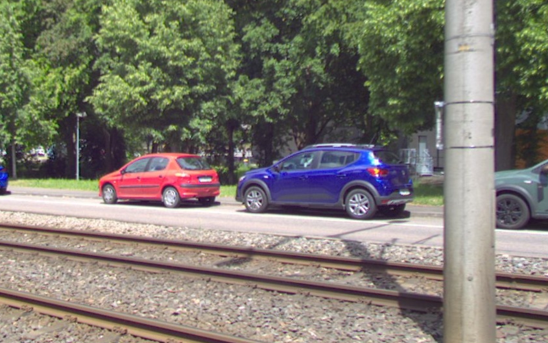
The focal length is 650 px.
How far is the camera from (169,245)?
9.96 meters

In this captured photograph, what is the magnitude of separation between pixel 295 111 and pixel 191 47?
7.41m

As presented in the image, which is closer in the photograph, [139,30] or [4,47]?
[139,30]

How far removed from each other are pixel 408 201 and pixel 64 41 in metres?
24.4

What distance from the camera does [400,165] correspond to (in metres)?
14.3

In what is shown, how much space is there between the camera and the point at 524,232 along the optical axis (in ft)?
39.8

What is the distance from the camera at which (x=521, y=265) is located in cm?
820

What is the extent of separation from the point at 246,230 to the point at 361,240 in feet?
7.52

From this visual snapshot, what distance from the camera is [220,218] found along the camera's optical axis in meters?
14.8

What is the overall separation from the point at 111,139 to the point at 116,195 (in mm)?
21794

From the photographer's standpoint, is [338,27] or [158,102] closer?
[158,102]

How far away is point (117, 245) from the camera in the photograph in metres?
10.5

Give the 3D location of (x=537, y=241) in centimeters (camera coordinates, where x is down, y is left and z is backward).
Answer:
(102, -393, -1081)

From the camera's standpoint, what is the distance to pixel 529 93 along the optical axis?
47.9ft

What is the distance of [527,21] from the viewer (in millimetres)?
14506

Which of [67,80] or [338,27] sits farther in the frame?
[67,80]

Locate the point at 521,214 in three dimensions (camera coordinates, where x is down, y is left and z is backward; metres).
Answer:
(0.71, -4.24, -12.36)

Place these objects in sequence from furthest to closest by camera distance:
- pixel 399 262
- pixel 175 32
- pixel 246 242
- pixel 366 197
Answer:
pixel 175 32, pixel 366 197, pixel 246 242, pixel 399 262

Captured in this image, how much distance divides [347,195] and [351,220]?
515 mm

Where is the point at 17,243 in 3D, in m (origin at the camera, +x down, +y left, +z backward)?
(1.25, 4.53, -10.92)

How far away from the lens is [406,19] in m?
15.4

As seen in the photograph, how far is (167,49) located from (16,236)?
1001 centimetres

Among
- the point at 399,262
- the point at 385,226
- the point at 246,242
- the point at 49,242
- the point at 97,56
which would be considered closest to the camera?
the point at 399,262
